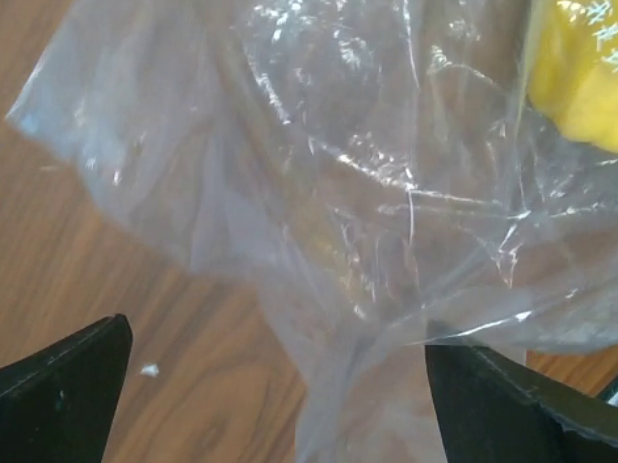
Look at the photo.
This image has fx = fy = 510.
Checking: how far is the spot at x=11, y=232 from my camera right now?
225 mm.
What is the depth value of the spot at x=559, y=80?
178 mm.
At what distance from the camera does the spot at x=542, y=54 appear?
182 mm.
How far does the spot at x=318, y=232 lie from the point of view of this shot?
224 mm.
